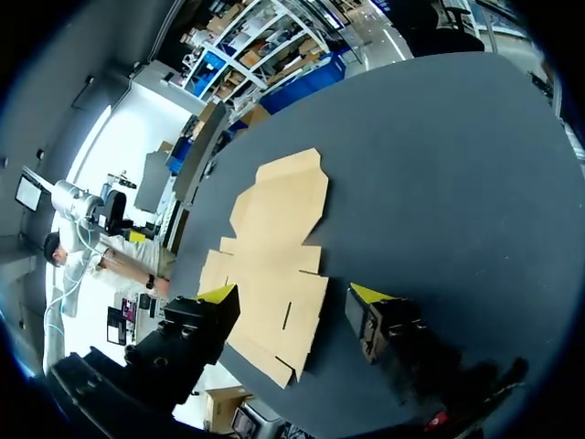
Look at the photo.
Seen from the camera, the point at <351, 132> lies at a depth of 0.301 m.
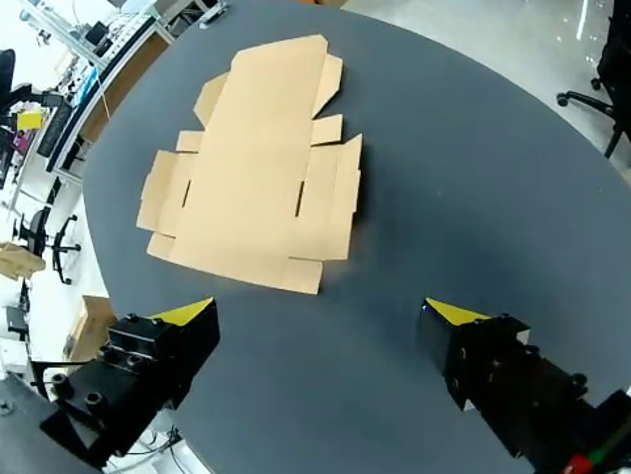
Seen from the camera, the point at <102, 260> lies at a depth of 0.450 m.
